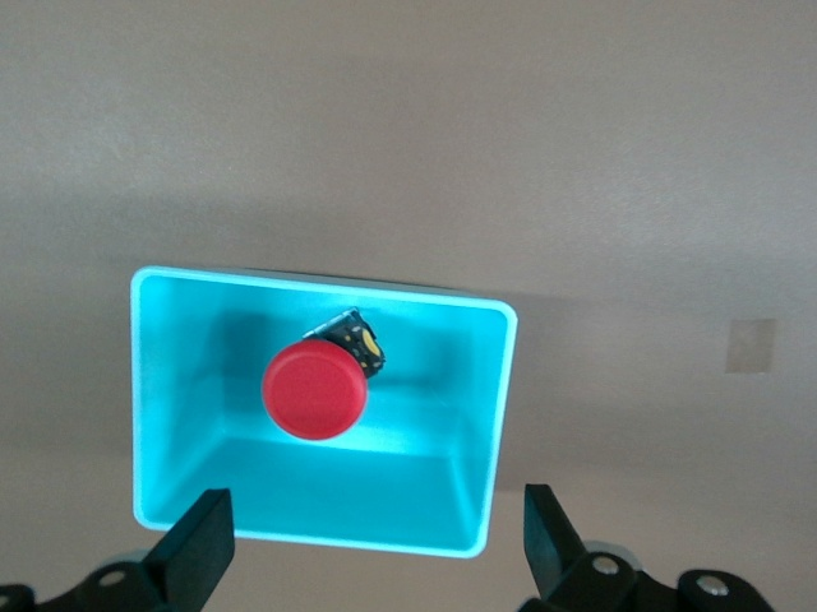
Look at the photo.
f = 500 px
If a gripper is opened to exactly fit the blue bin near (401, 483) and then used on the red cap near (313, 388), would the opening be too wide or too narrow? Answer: Too wide
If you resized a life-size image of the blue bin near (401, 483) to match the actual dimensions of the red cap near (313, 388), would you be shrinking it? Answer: Yes
